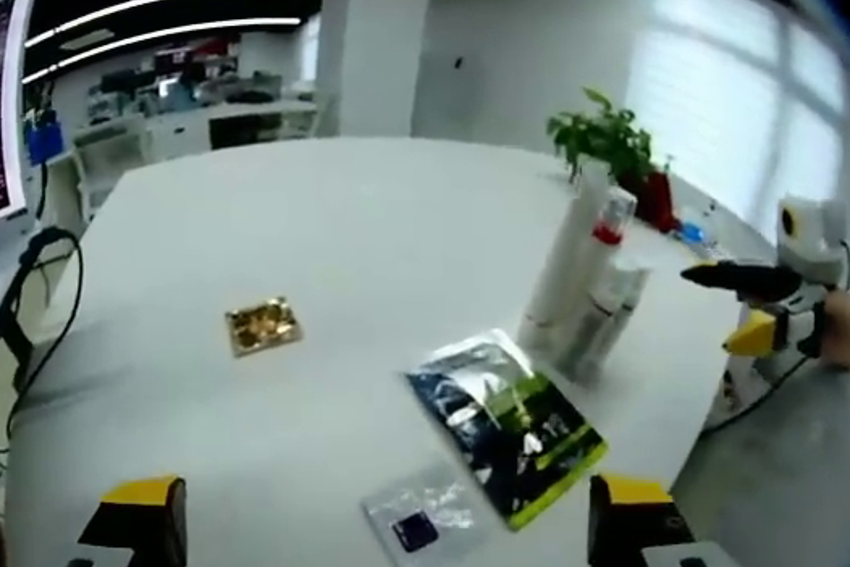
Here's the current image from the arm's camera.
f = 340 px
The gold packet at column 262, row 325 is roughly 2.6 in across.
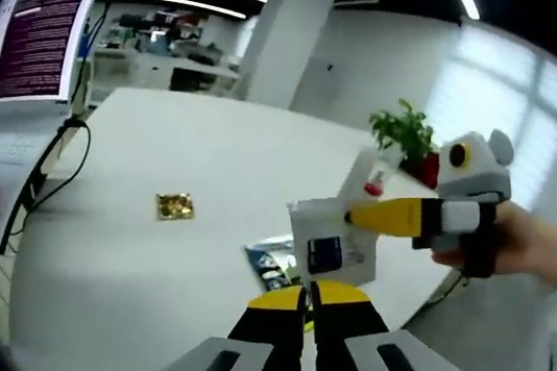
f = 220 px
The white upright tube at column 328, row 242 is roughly 0.9 in across.
